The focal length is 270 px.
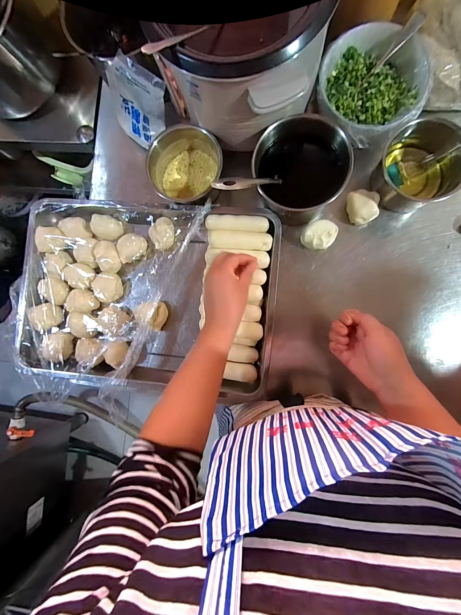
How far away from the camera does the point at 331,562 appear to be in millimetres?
165

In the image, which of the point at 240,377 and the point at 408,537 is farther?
the point at 240,377

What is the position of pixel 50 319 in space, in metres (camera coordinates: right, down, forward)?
(-0.356, 0.023, 0.538)

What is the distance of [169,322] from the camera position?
0.55 m

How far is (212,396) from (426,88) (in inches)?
22.81

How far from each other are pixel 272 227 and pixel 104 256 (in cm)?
32.1

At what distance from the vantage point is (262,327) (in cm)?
49.4

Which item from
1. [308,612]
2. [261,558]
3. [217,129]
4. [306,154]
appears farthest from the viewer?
[306,154]

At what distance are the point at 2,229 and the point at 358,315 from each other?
172.9cm

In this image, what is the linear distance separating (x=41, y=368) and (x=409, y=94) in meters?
0.82

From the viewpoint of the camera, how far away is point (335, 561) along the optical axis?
16.5cm

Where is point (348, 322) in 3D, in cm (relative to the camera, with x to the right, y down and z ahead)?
(16.4, 2.1, 37.8)

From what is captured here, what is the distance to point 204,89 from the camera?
17.18 inches

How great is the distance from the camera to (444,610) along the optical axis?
0.14m

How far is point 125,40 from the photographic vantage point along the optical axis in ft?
1.77

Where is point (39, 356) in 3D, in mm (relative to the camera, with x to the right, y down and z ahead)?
(-370, 95, 529)

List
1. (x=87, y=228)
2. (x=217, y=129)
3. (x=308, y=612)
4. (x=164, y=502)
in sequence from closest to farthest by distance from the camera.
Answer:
1. (x=308, y=612)
2. (x=164, y=502)
3. (x=217, y=129)
4. (x=87, y=228)

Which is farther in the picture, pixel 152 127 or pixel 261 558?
pixel 152 127

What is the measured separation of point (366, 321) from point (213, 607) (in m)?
0.32

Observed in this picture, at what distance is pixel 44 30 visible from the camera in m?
0.57

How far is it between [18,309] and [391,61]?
829 mm

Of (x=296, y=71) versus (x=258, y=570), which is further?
(x=296, y=71)

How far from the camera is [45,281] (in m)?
0.54
